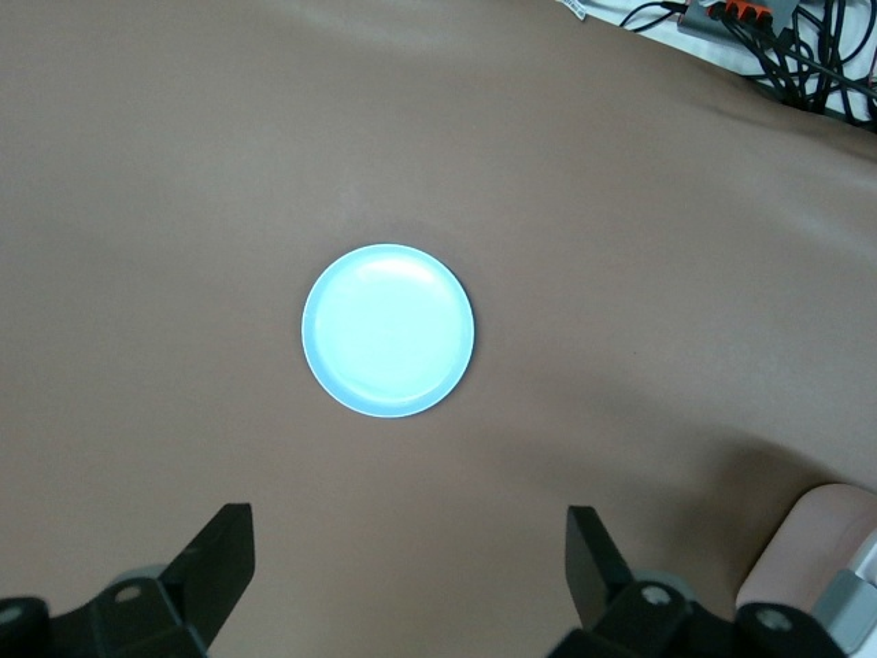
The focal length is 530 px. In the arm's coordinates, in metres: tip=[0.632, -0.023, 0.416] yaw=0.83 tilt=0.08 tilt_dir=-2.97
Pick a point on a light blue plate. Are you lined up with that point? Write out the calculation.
Light blue plate: at (388, 325)
Spot straight below the gripper: (459, 379)
Gap right in the image ≈ -0.077 m
Gap up in the image ≈ 0.059 m
Image right, in the arm's axes = (cos(yaw), sin(yaw)) = (cos(0.83), sin(0.83)) = (0.675, 0.738)
Image up, in the arm's axes = (-sin(yaw), cos(yaw)) = (-0.738, 0.675)
Move = gap right · image right + gap up · image up = -0.077 · (0.675, 0.738) + 0.059 · (-0.738, 0.675) = (-0.096, -0.017) m
Goal = tip + move = (0.632, -0.023) + (-0.096, -0.017) = (0.536, -0.040) m
Distance to move = √((-0.096)² + (-0.017)²) = 0.097 m
Lined up (within 0.02 m)? 0.097 ≥ 0.02, so no
